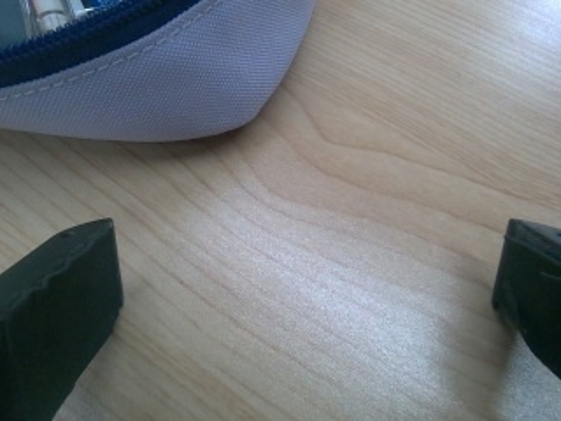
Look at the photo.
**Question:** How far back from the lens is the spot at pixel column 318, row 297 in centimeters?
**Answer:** 9.7 centimeters

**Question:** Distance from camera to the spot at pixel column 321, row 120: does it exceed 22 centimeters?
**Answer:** nope

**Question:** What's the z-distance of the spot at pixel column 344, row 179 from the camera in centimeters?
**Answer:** 11.2 centimeters

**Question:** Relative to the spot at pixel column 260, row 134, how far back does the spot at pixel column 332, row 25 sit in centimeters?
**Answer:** 2.2 centimeters

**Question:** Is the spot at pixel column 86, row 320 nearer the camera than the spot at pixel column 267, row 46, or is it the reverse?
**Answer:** the spot at pixel column 86, row 320

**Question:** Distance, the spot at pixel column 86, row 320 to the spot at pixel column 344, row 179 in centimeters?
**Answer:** 7.5 centimeters

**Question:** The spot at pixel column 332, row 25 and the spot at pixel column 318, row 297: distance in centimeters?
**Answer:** 10.1 centimeters

